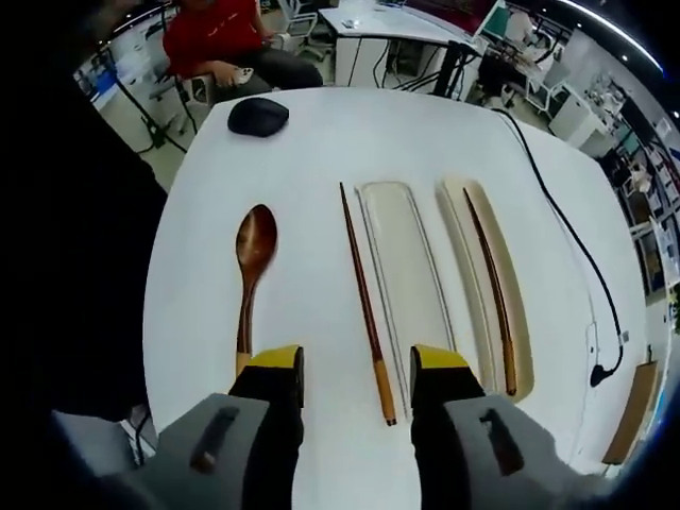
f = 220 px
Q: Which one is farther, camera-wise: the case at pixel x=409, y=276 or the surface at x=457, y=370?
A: the case at pixel x=409, y=276
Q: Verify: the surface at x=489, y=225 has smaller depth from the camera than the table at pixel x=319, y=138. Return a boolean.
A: true
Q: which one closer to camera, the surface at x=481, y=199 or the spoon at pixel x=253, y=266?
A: the spoon at pixel x=253, y=266
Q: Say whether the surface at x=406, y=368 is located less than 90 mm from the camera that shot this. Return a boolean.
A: false
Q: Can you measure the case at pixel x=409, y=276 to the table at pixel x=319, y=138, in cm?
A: 19.8 cm
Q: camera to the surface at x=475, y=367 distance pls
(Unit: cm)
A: 16.3 cm
